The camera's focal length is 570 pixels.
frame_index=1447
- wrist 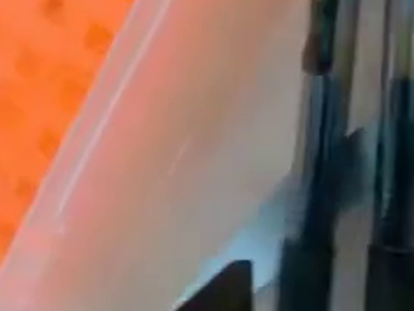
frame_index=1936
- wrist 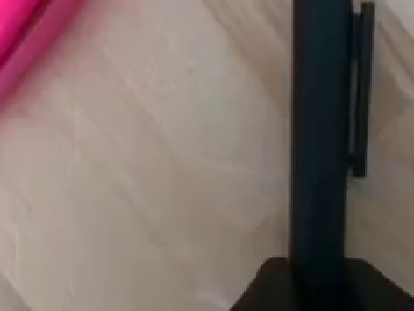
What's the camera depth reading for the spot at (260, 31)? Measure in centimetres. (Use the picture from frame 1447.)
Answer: 13.2 cm
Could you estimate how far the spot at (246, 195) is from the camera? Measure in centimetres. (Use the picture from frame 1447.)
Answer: 13.2 cm
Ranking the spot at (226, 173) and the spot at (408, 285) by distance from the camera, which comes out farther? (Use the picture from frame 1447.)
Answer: the spot at (226, 173)
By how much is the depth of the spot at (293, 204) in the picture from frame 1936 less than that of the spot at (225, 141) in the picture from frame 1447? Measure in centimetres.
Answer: 3.3 cm
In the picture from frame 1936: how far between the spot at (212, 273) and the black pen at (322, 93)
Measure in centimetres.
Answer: 4.1 cm
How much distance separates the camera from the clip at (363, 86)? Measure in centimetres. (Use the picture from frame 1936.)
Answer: 9.6 cm
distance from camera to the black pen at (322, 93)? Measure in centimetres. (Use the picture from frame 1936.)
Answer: 9.7 cm
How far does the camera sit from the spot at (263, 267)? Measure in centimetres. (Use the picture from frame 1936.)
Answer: 10.0 cm
